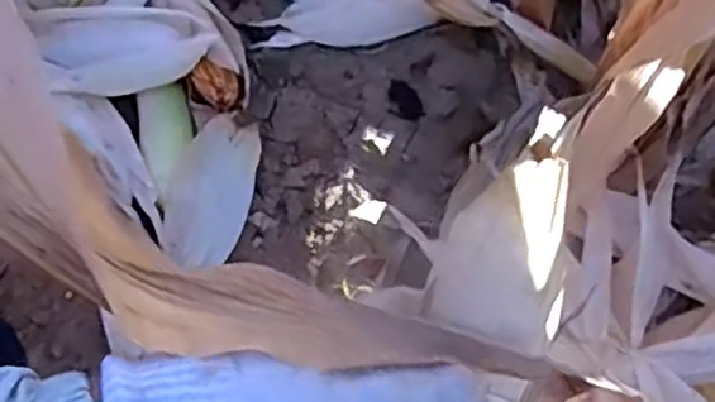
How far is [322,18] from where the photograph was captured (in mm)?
953

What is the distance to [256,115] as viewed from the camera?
89.1cm

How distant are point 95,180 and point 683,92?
573 millimetres

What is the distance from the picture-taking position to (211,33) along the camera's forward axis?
0.914 m

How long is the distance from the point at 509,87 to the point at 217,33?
13.07 inches

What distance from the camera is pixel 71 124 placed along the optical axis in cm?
86.2

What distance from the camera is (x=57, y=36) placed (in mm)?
887

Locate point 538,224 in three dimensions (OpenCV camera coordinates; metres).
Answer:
(0.070, 0.009, 0.320)

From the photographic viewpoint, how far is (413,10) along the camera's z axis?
3.099ft

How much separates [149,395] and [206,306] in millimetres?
51

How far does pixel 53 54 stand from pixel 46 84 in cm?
3.4

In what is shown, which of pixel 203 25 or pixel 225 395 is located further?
pixel 203 25

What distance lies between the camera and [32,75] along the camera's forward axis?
2.806 ft

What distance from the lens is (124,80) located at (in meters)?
0.887

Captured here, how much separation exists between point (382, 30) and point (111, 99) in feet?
1.021

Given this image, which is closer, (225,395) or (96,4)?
(225,395)

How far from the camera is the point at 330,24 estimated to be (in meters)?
0.949

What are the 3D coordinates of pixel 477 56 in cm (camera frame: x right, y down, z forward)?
(13.6, -16.4, 93.2)

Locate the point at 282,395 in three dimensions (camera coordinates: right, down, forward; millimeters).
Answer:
(-28, 73, 306)

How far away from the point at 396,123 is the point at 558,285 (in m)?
0.335
